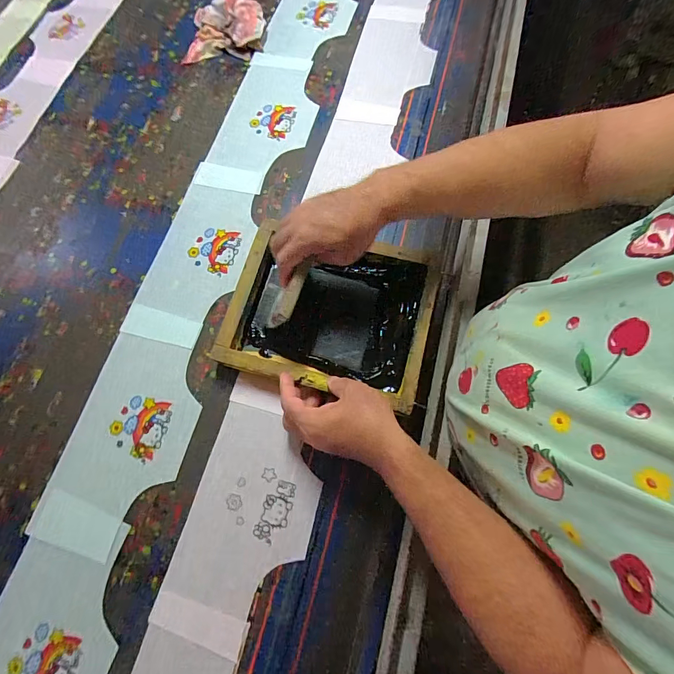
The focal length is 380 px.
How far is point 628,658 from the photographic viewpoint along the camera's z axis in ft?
0.856

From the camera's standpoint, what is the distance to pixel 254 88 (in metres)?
0.677

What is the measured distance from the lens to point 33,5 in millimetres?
782

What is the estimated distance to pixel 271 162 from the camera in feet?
2.118

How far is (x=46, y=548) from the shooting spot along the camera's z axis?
47.8 cm

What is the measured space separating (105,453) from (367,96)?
75.1 cm

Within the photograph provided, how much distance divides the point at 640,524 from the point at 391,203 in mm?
337

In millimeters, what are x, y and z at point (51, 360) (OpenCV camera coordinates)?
(-427, 33, 550)

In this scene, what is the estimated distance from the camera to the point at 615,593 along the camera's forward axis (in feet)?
0.859

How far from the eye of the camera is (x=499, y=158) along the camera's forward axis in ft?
1.313

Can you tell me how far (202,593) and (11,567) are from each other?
0.252 m

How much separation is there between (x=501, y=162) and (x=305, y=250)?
0.229 metres

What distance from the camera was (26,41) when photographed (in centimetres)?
76.2

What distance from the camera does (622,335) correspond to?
0.286m

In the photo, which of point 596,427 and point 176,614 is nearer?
point 596,427

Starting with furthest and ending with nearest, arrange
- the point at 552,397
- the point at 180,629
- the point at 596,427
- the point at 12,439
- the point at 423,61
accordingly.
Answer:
1. the point at 423,61
2. the point at 12,439
3. the point at 180,629
4. the point at 552,397
5. the point at 596,427

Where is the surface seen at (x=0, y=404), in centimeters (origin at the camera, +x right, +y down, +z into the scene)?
(-49.0, 9.6, 53.6)

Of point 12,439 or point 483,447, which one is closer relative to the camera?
point 483,447

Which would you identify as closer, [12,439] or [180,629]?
[180,629]

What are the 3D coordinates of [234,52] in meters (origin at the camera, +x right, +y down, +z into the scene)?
(-0.207, -0.572, 0.718)

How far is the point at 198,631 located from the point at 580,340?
0.504 m

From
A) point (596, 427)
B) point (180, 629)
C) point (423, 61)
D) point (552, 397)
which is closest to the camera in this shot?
point (596, 427)

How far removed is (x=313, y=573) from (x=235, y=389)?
241 millimetres
